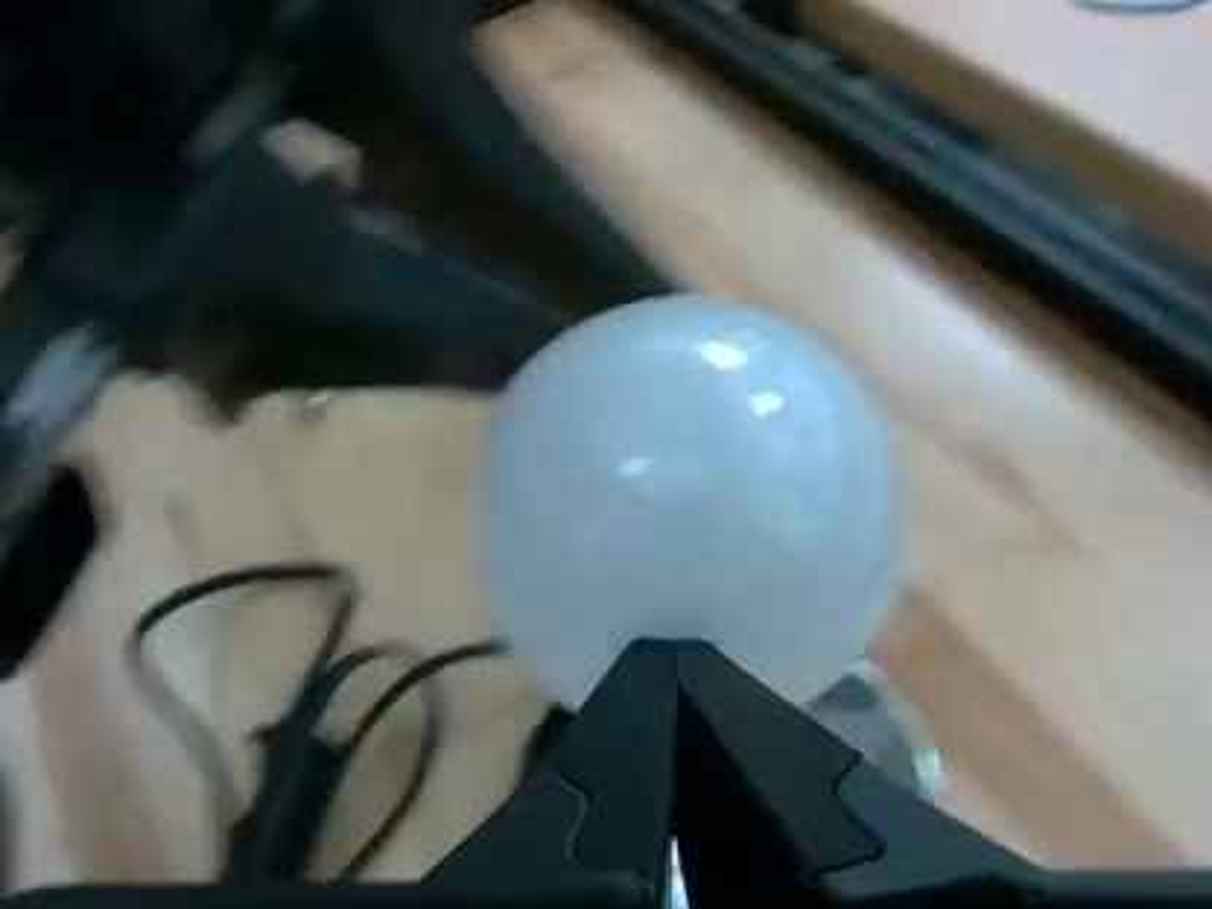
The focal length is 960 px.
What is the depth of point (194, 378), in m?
0.142
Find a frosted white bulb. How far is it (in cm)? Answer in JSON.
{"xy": [687, 507], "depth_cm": 10.9}
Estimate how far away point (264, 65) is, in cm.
13.7
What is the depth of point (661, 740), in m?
0.080
